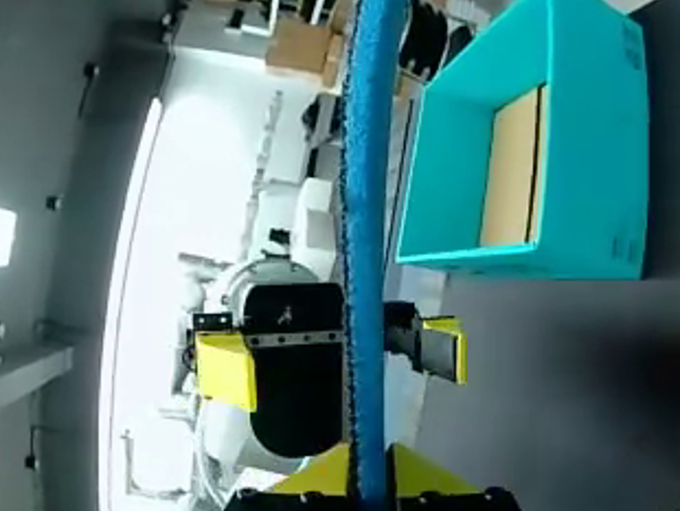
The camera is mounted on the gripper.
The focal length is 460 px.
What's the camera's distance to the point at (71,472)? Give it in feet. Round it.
About 14 feet

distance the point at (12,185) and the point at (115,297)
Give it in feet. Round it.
About 5 feet

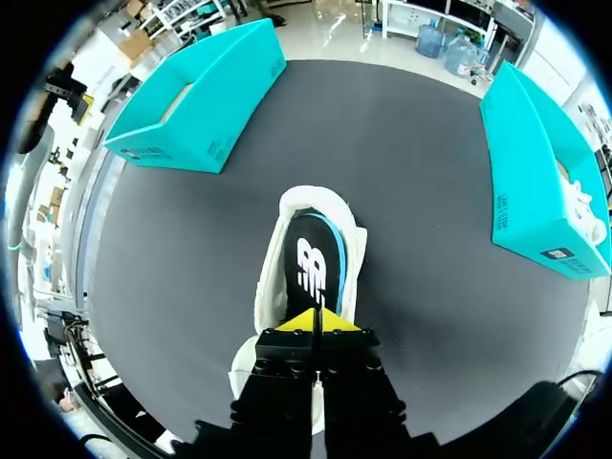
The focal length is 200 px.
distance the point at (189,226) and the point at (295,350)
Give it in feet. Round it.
About 1 foot

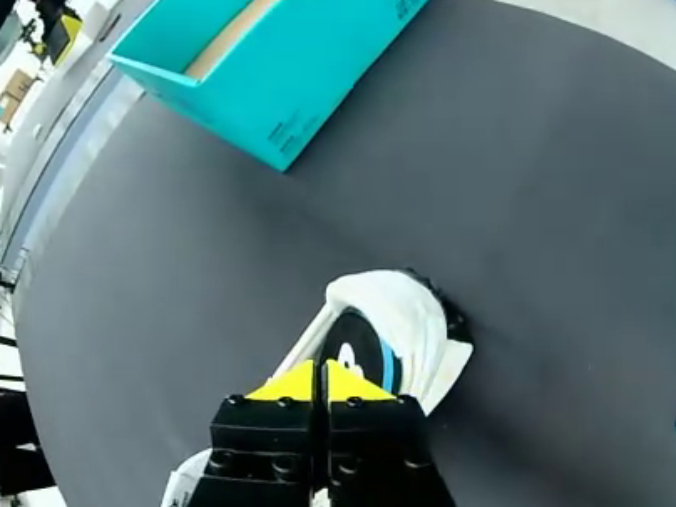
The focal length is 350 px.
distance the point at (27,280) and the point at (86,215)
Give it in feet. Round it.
About 1 foot

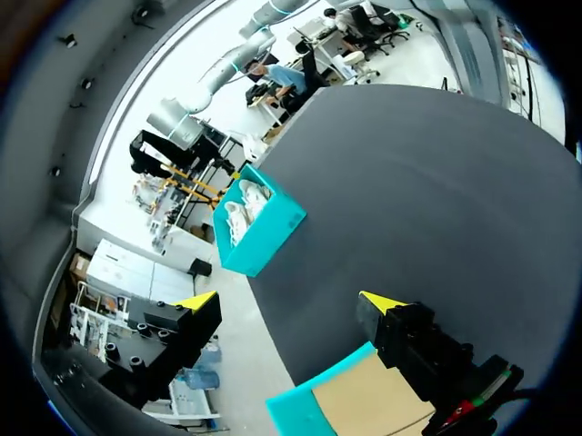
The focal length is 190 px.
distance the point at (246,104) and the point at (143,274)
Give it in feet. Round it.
About 10 feet

